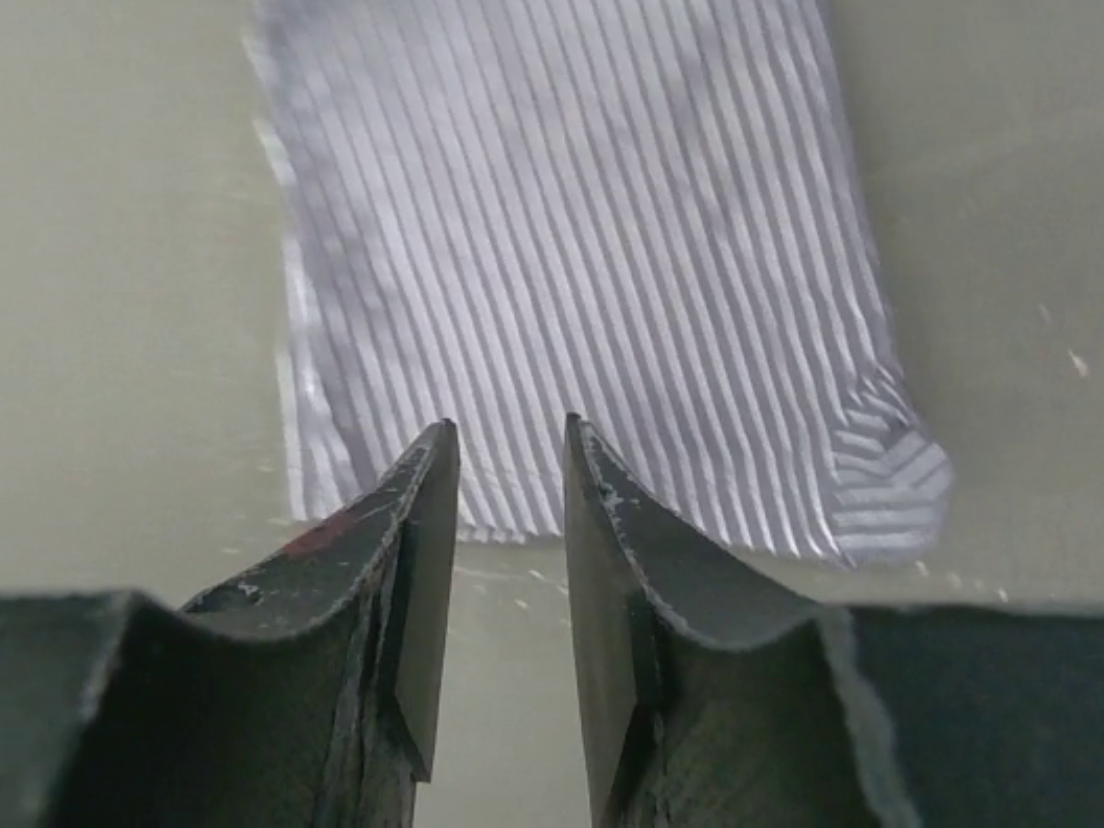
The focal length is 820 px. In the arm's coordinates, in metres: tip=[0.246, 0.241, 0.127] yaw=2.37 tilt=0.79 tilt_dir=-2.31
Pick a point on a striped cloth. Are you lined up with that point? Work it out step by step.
Striped cloth: pixel (561, 149)
Spot straight below the gripper: (526, 365)
Error right in the picture ≈ 0.011 m
Error up in the picture ≈ 0.068 m
Picture right, in the arm's axes = (cos(yaw), sin(yaw)) = (cos(2.37), sin(2.37)) = (-0.717, 0.697)
Picture up, in the arm's axes = (-sin(yaw), cos(yaw)) = (-0.697, -0.717)
Move = error right · picture right + error up · picture up = 0.011 · (-0.717, 0.697) + 0.068 · (-0.697, -0.717) = (-0.055, -0.041) m
New position = tip + move = (0.246, 0.241) + (-0.055, -0.041) = (0.191, 0.200) m
Length of the move = √((-0.055)² + (-0.041)²) = 0.069 m
Lined up (within 0.02 m)? 0.069 ≥ 0.02, so no
